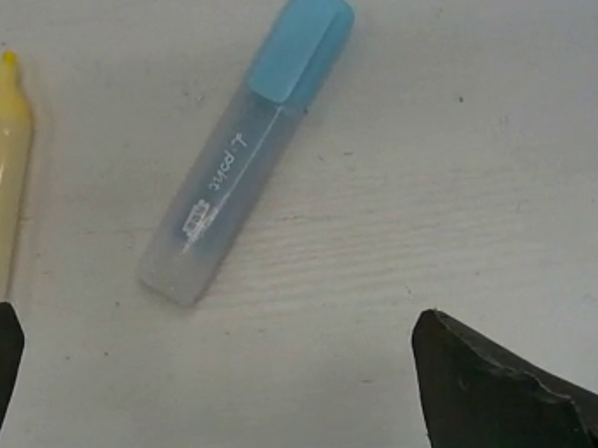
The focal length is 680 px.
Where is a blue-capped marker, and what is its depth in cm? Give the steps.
Location: (249, 146)
Opposite edges: (216, 126), (275, 160)
Size in the image = √((275 − 216)² + (160 − 126)²) = 68 px
True size ≈ 2.3 cm
Distance = focal length × true size / size in the image = 680 × 2.3 / 68 = 23.0 cm
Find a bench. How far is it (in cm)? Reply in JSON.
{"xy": [557, 35], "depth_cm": 23.4}
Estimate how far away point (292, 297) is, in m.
0.232
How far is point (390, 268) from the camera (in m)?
0.230
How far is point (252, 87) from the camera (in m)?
0.227
